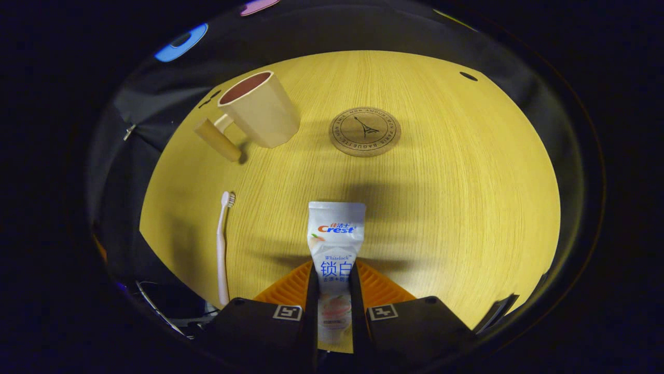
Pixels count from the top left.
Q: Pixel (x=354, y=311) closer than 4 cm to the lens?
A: Nope
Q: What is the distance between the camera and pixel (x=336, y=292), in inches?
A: Approximately 4.3 in
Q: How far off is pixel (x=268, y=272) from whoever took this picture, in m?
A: Approximately 0.151 m
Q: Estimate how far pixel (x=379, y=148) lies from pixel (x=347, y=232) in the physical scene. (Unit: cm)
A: Approximately 11.6 cm
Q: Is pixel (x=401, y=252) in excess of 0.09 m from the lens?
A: Yep
